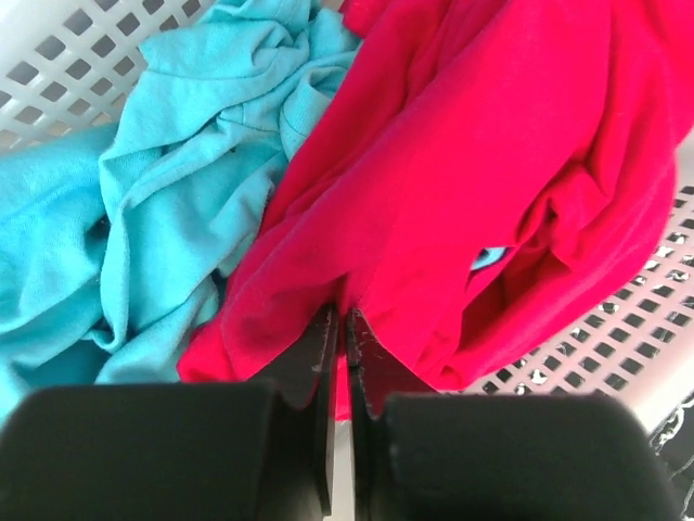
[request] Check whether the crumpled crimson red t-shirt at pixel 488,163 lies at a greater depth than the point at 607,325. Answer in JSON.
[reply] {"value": false}
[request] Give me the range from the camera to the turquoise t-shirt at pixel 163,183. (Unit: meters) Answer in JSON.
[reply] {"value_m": 0.136}
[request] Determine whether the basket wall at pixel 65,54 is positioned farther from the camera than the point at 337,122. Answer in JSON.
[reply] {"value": false}
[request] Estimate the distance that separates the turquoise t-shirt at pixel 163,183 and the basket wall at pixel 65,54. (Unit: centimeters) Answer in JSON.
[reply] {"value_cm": 4.2}
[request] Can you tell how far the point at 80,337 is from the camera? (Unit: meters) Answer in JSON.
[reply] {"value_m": 0.136}
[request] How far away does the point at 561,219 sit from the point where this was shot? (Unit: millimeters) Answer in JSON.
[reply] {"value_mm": 169}
